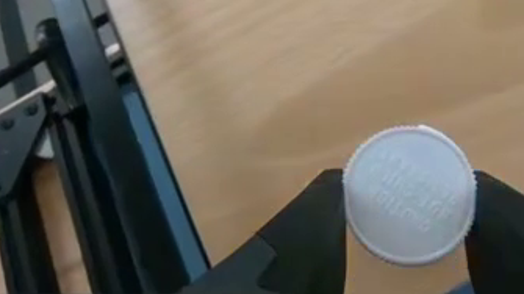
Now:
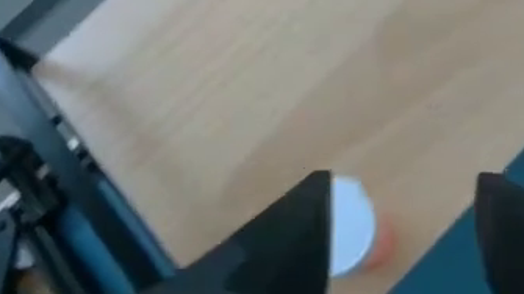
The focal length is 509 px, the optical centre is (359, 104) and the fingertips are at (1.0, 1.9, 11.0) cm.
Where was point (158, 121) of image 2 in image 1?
[205, 30]
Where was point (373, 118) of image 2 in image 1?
[463, 89]
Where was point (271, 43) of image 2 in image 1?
out of view
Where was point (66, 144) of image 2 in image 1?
[104, 48]
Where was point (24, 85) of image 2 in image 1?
out of view
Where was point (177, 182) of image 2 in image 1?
[208, 106]
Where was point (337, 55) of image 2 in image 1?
[435, 3]
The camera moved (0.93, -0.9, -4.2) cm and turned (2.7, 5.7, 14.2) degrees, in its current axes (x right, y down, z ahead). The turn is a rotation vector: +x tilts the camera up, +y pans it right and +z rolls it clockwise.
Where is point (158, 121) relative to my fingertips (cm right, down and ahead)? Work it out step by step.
Same point in image 1: (205, 30)
Lens distortion: small
With the camera's turn undone = (205, 30) rotated by (-2.7, -5.7, -14.2) degrees = (138, 99)
Parallax in y = 99 − 121 = -22 px
Pixels from centre = 99 − 104 = -5 px
Depth = (focal length × move down − pixels from centre × move ahead) / parallax = (509 × (-0.9) − (-5) × (-4.2)) / (-22) = (-458.1 − 21) / (-22) = -479.1 / (-22) = 21.8 cm
Right of the camera = (x − centre x) × depth / focal length = (158 − 359) × 21.8 / 509 = -8.6 cm
Down from the camera = (y − centre y) × depth / focal length = (121 − 104) × 21.8 / 509 = 0.7 cm
Offset = (right, down, depth) − fingertips = (-8.6, 0.7, 21.8) − (1.0, 1.9, 11.0) = (-9.6, -1.2, 10.8) cm
Between the fingers? no
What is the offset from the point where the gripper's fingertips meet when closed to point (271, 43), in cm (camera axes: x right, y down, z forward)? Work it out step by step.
Same point in image 1: out of view, so can't triangulate
Estimated depth ≈ 22.9 cm
Right of the camera = (x − centre x) × depth / focal length = (271 − 359) × 22.9 / 509 = -4.0 cm
Down from the camera = (y − centre y) × depth / focal length = (43 − 104) × 22.9 / 509 = -2.7 cm
Offset = (right, down, depth) − fingertips = (-4.0, -2.7, 22.9) − (1.0, 1.9, 11.0) = (-5.0, -4.6, 11.9) cm
Between the fingers? no
